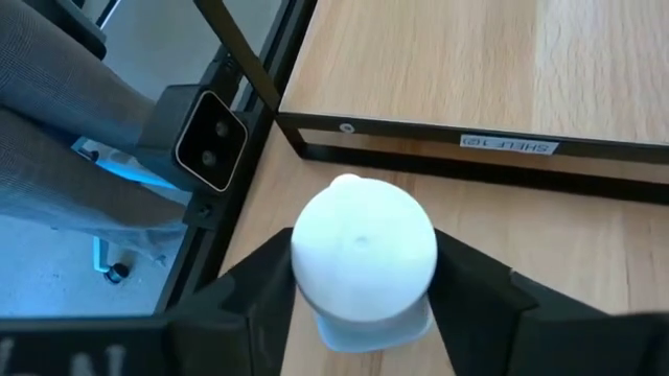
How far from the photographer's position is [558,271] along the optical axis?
0.489 ft

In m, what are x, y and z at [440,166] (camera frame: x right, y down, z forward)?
(0.057, -0.010, 0.180)

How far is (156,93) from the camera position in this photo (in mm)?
1469

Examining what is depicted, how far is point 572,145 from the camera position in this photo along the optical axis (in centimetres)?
12.9

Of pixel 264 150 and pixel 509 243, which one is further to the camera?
pixel 264 150

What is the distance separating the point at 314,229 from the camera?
8.9cm

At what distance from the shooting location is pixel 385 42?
0.545 ft

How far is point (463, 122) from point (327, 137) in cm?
7.3

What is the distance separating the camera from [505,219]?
0.163 m

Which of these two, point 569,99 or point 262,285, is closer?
point 262,285

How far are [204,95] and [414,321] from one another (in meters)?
0.141

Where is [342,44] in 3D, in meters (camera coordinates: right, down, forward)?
(0.004, -0.072, 0.173)

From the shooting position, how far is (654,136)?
4.71 inches

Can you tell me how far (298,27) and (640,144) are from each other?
0.692ft

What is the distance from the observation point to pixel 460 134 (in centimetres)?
14.0

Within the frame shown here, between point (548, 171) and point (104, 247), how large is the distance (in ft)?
4.091

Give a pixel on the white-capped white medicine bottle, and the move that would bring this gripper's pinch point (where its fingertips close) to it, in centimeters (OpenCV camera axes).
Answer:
[363, 251], offset (-0.3, -0.2, -2.4)

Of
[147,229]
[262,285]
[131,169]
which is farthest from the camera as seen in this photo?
[131,169]
